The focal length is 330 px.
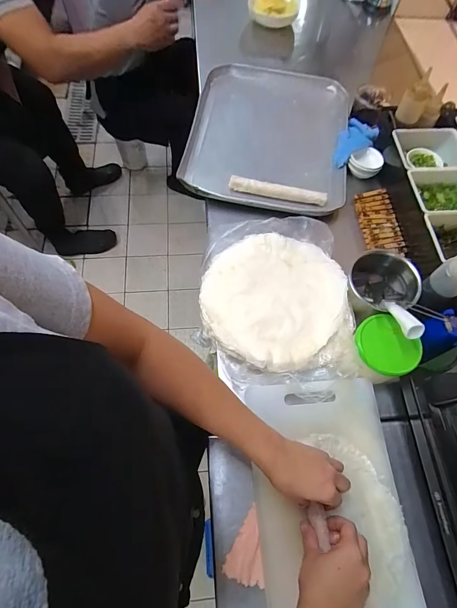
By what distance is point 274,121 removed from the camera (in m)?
0.85

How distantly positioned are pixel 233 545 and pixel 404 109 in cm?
84.4

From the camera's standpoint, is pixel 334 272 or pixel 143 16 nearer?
pixel 334 272

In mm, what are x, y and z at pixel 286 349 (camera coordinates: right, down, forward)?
(96, 80, 529)

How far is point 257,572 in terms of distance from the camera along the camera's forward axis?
40.3cm

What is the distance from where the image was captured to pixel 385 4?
1.06 m

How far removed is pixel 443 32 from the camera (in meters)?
1.08

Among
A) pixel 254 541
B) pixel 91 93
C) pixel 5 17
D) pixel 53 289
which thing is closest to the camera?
pixel 53 289

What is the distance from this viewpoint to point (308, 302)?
569 millimetres

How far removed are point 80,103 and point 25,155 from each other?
110.8cm

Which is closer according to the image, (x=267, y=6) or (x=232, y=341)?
(x=232, y=341)

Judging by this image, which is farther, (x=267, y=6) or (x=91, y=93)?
(x=91, y=93)

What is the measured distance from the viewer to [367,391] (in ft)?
1.69

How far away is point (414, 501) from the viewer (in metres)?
0.47

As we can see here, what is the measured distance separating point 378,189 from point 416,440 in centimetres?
51.4

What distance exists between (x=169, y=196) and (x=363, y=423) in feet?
5.30

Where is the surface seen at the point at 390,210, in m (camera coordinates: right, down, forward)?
(0.340, -0.188, 0.705)

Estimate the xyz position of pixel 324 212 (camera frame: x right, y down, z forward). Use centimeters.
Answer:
(19.9, -18.1, 69.7)

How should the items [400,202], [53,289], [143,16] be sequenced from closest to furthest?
1. [53,289]
2. [400,202]
3. [143,16]

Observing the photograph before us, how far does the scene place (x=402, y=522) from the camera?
0.43 metres

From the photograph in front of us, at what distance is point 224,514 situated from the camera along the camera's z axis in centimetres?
44.0

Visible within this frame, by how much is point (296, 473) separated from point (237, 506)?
0.449ft

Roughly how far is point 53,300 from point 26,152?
1201 millimetres
